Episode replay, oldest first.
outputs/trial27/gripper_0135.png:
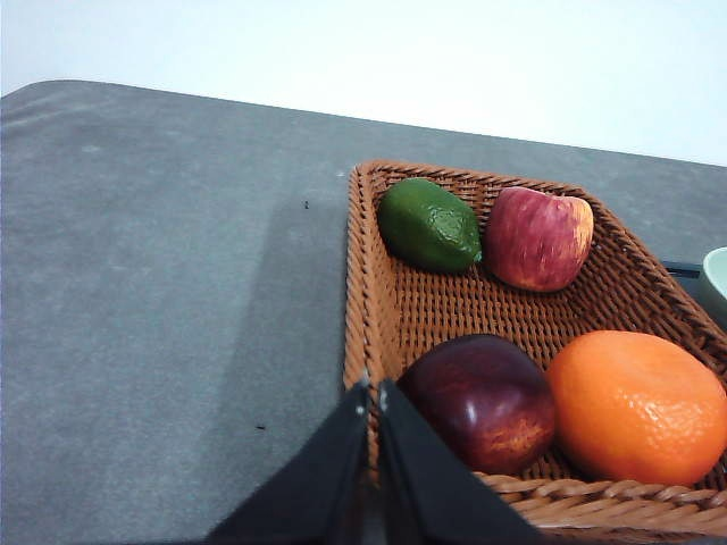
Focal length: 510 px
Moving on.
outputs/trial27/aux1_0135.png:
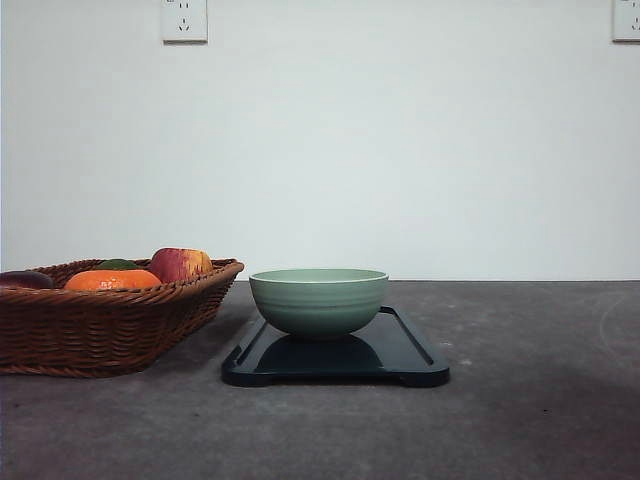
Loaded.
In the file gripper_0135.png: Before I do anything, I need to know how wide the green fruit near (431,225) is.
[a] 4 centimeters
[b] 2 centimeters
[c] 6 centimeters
c
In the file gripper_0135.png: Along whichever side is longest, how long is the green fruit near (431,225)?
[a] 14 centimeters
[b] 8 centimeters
b
